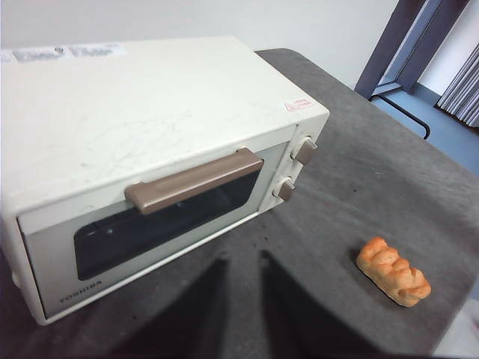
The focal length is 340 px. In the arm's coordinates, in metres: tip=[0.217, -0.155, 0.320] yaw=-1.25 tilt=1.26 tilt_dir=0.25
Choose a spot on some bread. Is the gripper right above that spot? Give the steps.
Bread: pixel (394, 271)
Going straight down, the gripper lands: below the picture
Gap right in the picture ≈ 0.274 m
Gap up in the picture ≈ 0.221 m
Picture right, in the arm's axes = (cos(yaw), sin(yaw)) = (cos(-1.25), sin(-1.25)) = (0.315, -0.949)
Picture up, in the arm's axes = (-sin(yaw), cos(yaw)) = (0.949, 0.315)
Move = gap right × picture right + gap up × picture up = 0.274 × (0.315, -0.949) + 0.221 × (0.949, 0.315) = (0.296, -0.190) m
New position = tip + move = (0.217, -0.155) + (0.296, -0.190) = (0.513, -0.345) m
Distance to move = √(0.296² + (-0.190)²) = 0.352 m
Lined up (within 0.02 m)? 0.352 ≥ 0.02, so no
